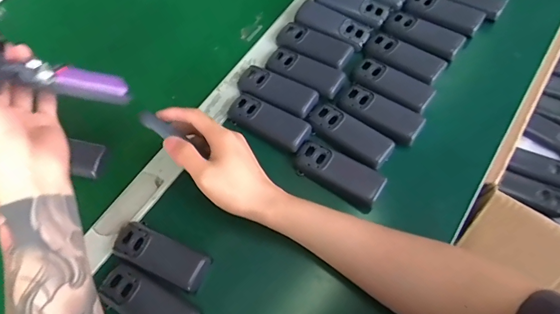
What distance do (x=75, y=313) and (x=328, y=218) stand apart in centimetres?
22.6

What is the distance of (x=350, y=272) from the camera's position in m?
0.370

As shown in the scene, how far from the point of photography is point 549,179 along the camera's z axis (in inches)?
21.39

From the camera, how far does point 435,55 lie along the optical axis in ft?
1.642

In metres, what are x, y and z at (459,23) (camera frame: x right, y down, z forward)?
(0.241, -0.180, 0.517)

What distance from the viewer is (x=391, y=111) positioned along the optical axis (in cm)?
46.7

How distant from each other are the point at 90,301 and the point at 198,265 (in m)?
0.113

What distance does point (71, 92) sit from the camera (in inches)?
14.83

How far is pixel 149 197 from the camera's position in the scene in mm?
448

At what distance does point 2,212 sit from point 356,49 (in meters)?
0.430

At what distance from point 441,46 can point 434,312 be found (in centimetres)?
33.6

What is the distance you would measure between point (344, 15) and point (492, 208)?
1.030 ft

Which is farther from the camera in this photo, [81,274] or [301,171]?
[301,171]

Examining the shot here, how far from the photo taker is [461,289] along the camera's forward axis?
326mm

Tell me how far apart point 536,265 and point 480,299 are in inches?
6.82

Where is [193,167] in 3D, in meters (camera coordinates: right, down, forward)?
(-0.085, 0.011, 0.376)

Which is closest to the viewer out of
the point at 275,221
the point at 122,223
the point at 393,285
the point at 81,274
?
the point at 81,274

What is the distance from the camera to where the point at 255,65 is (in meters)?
0.522

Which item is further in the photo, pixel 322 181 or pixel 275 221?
pixel 322 181

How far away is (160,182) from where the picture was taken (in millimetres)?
455

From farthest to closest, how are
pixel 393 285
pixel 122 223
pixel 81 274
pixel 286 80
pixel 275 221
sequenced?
pixel 286 80
pixel 122 223
pixel 275 221
pixel 393 285
pixel 81 274

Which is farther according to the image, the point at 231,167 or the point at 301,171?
the point at 301,171

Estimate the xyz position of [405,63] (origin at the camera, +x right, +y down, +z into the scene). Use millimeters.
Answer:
(161, -120, 494)
